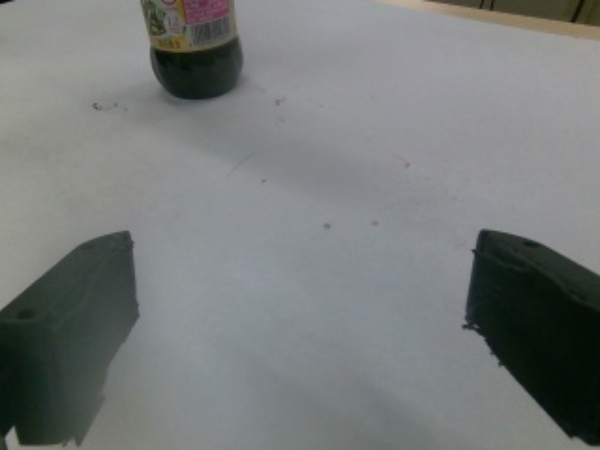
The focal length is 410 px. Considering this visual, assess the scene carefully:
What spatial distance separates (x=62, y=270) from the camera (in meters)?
0.071

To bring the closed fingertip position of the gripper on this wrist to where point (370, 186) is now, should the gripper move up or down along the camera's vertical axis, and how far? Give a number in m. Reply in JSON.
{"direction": "up", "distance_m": 0.026}

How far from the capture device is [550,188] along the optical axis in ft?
0.677

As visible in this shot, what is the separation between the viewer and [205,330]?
0.151 meters

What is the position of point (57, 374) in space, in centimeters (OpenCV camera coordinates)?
(-3.7, 2.3, 5.9)

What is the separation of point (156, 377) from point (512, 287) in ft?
0.372

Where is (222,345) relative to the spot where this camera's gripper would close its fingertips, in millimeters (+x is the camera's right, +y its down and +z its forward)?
(-27, 38, 34)

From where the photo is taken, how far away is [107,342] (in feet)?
0.245

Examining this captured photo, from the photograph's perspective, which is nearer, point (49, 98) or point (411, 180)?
point (411, 180)

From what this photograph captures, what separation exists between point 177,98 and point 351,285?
19.9cm

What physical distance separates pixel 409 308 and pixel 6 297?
0.165 m

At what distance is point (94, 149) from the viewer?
0.242 m

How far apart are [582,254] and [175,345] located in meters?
0.167

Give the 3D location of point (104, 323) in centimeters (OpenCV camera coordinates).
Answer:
(-3.7, 1.8, 7.3)

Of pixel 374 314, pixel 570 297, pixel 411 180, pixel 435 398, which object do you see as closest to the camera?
pixel 570 297

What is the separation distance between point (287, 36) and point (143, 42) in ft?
0.445

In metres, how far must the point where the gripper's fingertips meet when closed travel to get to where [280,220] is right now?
0.081

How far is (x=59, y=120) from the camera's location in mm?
268

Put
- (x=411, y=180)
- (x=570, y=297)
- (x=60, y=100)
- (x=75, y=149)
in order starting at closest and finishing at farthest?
(x=570, y=297) → (x=411, y=180) → (x=75, y=149) → (x=60, y=100)

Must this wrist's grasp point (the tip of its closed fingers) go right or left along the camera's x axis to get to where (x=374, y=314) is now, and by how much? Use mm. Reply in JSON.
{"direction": "right", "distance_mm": 29}

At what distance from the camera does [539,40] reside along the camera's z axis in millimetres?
345

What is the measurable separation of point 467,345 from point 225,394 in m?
0.085

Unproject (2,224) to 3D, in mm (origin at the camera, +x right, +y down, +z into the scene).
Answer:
(-151, 0, 194)

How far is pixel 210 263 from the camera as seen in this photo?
0.174 metres

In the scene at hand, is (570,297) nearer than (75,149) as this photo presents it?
Yes

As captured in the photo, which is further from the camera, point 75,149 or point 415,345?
point 75,149

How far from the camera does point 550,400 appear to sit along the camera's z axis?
0.079m
